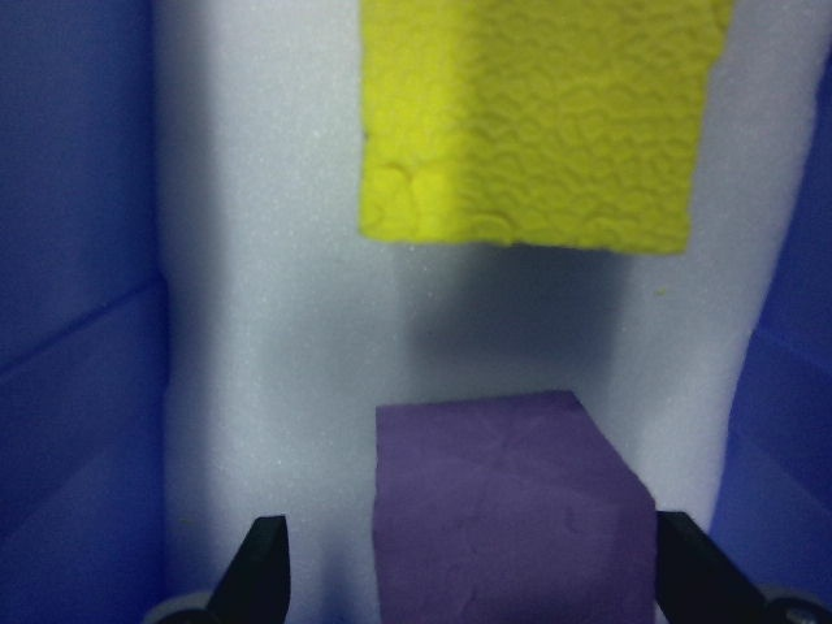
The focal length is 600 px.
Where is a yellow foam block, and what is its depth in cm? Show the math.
Pixel: (538, 122)
Edges: (365, 124), (700, 126)
Size in pixels = √((700 − 365)² + (126 − 124)²) = 335 px
Real size ≈ 5.5 cm
Depth = focal length × real size ÷ size in pixels = 600 × 5.5 ÷ 335 = 9.9 cm
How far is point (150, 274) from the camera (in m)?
0.163
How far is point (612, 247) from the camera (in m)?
0.103
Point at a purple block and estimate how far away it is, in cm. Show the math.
Pixel: (512, 519)
Edges: (375, 508), (654, 508)
Size in pixels = 654 − 375 = 279 px
Real size ≈ 5.9 cm
Depth = focal length × real size ÷ size in pixels = 600 × 5.9 ÷ 279 = 12.7 cm
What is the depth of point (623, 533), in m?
0.123
